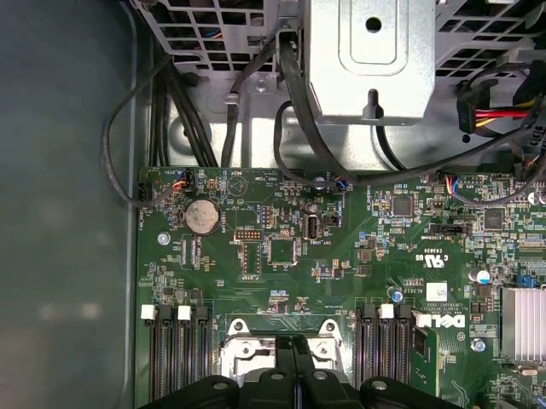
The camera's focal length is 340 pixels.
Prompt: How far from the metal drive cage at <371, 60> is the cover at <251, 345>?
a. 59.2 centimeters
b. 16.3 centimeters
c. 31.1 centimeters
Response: b.

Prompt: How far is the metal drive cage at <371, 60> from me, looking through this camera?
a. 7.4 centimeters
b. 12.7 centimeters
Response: b.

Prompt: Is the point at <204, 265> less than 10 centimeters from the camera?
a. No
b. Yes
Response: a.

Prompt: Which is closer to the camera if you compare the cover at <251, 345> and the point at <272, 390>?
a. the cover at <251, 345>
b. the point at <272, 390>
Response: b.

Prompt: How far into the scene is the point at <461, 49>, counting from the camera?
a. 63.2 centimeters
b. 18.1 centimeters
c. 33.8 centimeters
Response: b.

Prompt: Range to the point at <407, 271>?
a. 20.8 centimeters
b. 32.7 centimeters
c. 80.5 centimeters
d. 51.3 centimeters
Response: a.

